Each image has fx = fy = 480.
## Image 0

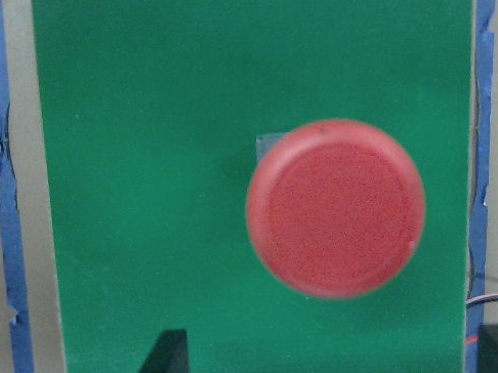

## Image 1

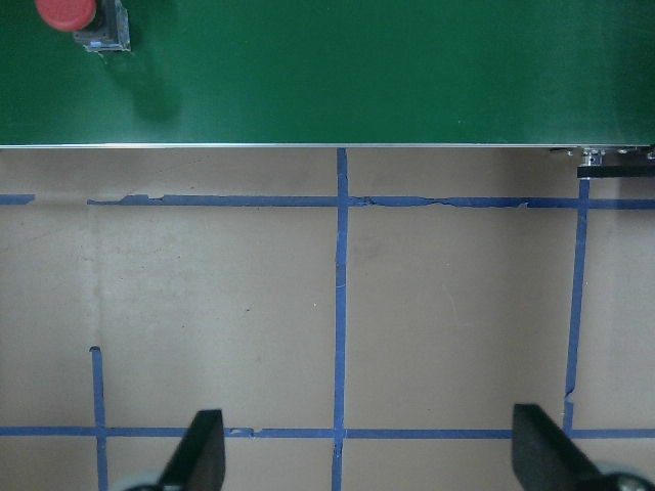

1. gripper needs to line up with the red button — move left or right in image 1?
left
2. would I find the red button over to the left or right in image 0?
right
